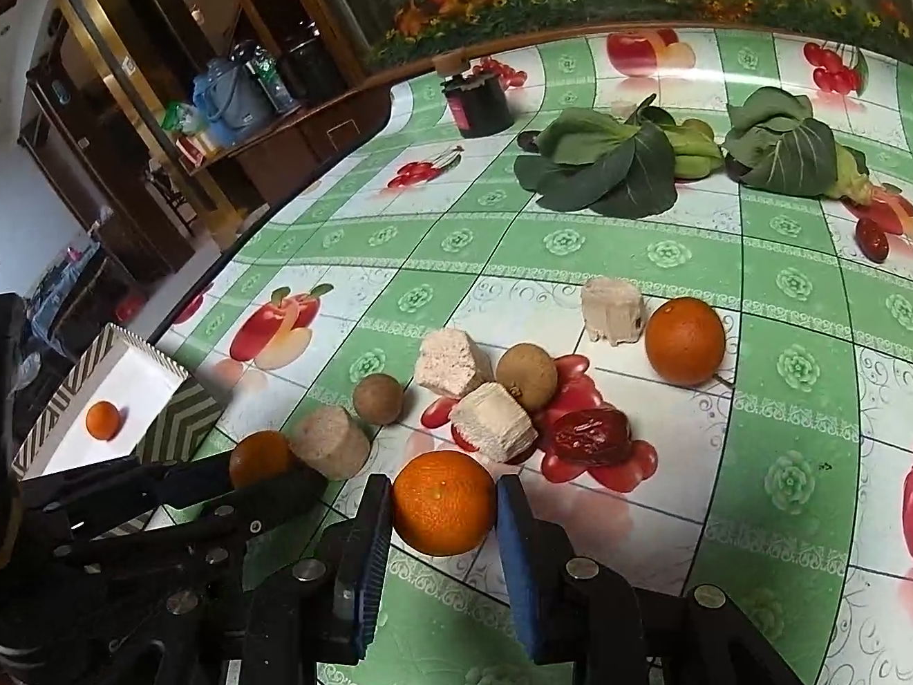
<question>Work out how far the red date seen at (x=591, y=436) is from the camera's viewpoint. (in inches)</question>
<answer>The red date seen at (x=591, y=436) has a depth from the camera of 5.1 inches.</answer>
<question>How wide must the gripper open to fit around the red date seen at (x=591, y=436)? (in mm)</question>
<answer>The span of the red date seen at (x=591, y=436) from edge to edge is 19 millimetres.</answer>
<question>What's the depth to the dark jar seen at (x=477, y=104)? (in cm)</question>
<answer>From where the picture was taken, the dark jar seen at (x=477, y=104) is about 33.9 centimetres away.</answer>
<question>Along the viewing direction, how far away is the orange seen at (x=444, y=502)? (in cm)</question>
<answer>The distance between the lens and the orange seen at (x=444, y=502) is 11.0 centimetres.</answer>
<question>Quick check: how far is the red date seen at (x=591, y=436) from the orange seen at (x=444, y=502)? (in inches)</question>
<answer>The straight-line distance between the red date seen at (x=591, y=436) and the orange seen at (x=444, y=502) is 2.1 inches.</answer>
